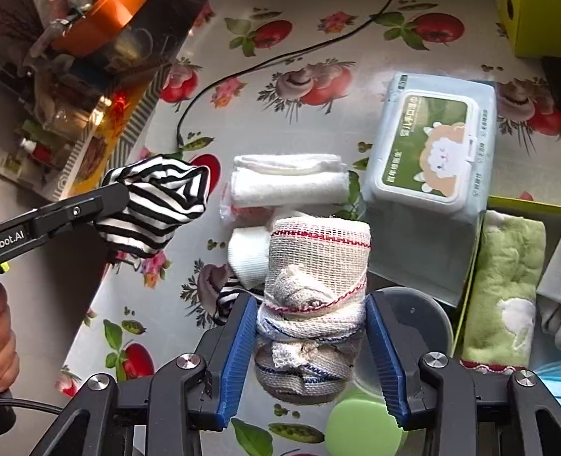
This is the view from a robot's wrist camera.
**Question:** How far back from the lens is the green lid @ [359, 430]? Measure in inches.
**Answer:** 6.1 in

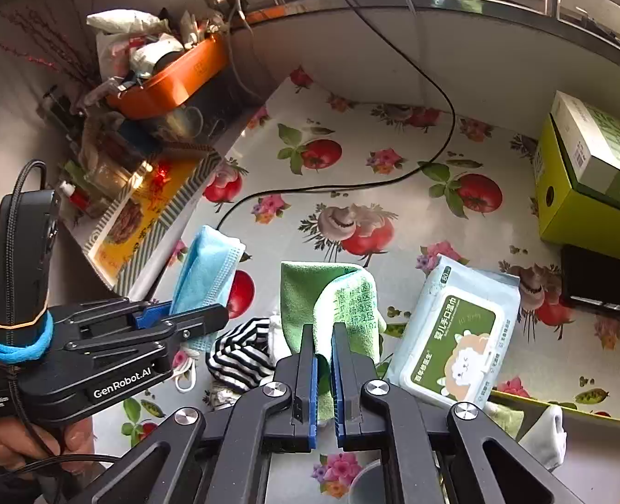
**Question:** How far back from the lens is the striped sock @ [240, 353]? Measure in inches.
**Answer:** 10.3 in

